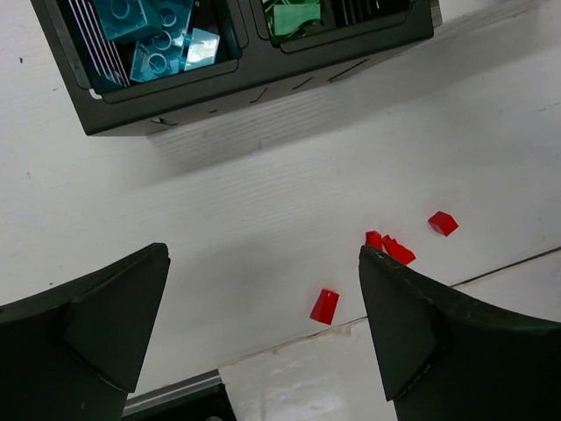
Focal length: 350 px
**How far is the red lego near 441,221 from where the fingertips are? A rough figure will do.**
10 in

